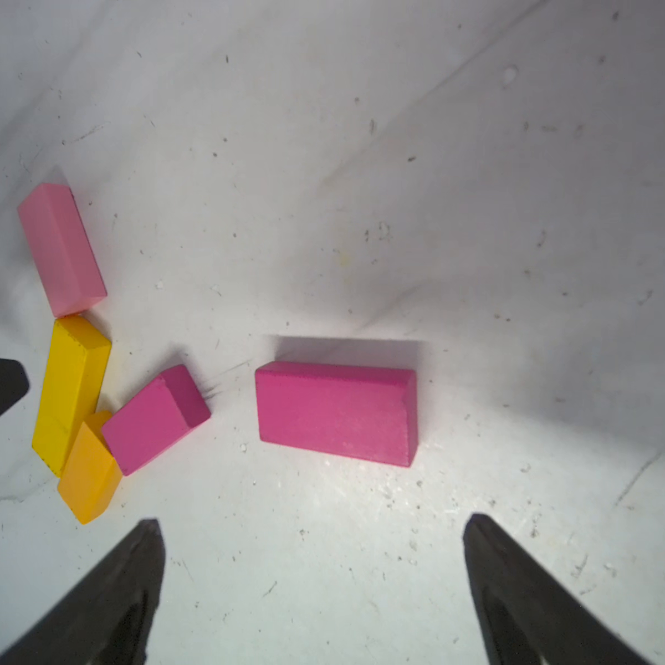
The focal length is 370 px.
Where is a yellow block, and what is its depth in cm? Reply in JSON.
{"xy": [78, 356], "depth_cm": 19.9}
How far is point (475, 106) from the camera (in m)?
0.12
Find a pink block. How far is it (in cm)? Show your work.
Location: (52, 225)
Edge pixels: (33, 257), (87, 238)
Apparent size = sqrt((87 - 33)^2 + (257 - 238)^2) = 57 px
Physical size ≈ 3.1 cm
Distance = focal length * physical size / apparent size = 370 * 3.1 / 57 = 20.1 cm
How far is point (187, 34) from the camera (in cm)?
15.5
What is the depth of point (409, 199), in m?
0.13
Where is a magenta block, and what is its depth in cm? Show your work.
Location: (167, 409)
Edge pixels: (136, 395), (171, 444)
Apparent size = sqrt((171 - 136)^2 + (444 - 395)^2) = 60 px
Physical size ≈ 2.8 cm
Distance = focal length * physical size / apparent size = 370 * 2.8 / 60 = 17.3 cm
